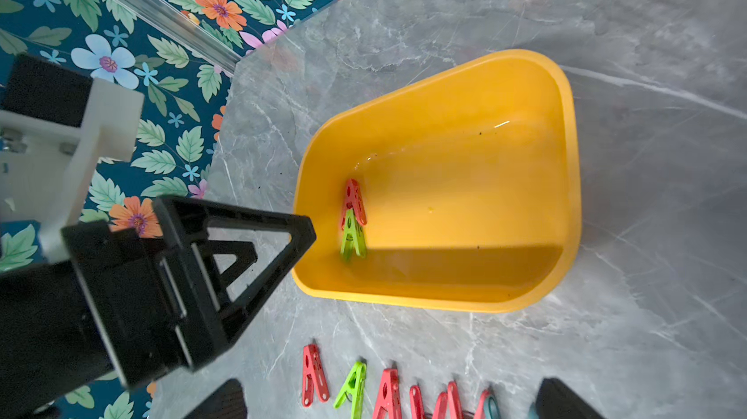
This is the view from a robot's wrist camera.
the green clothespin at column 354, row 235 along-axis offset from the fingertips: 215 mm
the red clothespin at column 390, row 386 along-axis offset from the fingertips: 111 mm
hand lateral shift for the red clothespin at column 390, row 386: right: 5 mm
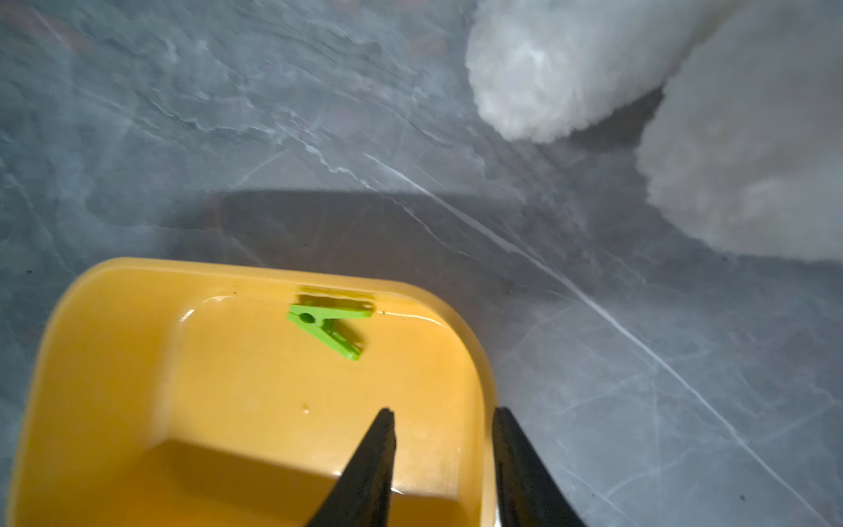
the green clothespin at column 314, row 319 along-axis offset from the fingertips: 87 mm
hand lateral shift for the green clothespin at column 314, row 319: left: 76 mm
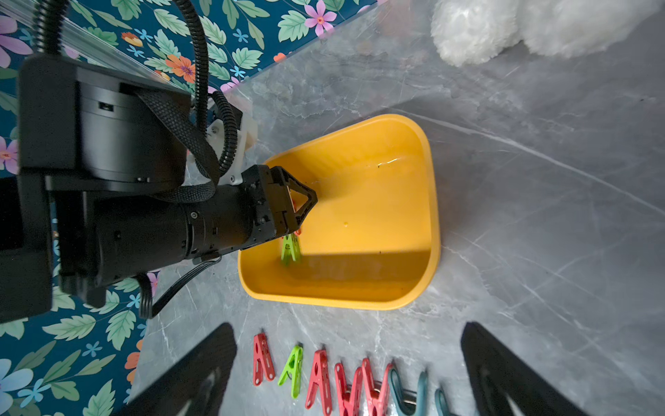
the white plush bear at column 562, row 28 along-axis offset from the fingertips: 96 mm
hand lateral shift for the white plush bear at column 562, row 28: right: 122 mm
